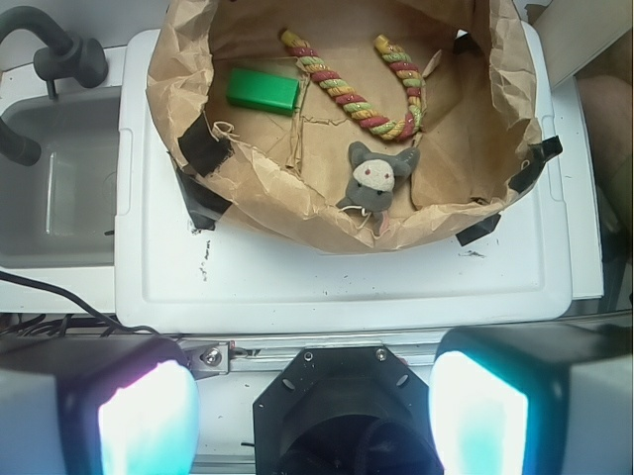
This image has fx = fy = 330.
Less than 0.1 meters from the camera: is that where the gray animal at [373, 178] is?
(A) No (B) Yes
(A)
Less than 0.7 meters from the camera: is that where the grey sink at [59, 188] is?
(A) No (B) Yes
(B)
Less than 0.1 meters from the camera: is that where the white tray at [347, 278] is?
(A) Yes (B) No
(B)
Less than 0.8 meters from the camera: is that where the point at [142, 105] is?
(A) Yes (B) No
(A)
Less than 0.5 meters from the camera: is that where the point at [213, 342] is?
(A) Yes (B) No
(A)
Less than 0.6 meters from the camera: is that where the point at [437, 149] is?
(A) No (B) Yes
(B)
